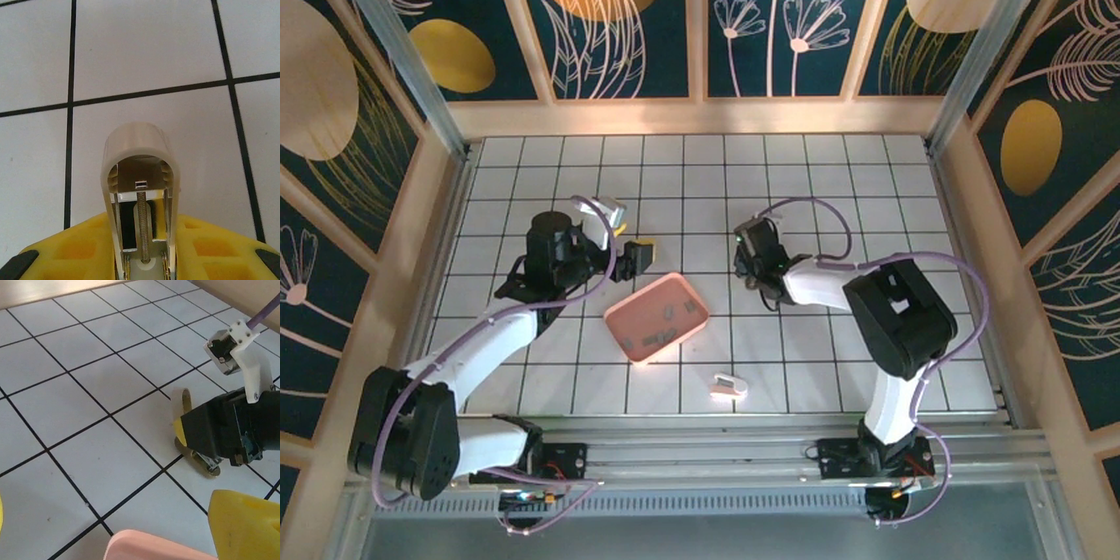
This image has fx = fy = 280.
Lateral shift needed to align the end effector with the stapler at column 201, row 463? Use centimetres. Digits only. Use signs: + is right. 11.9
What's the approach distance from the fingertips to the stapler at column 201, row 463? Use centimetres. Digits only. 20.2
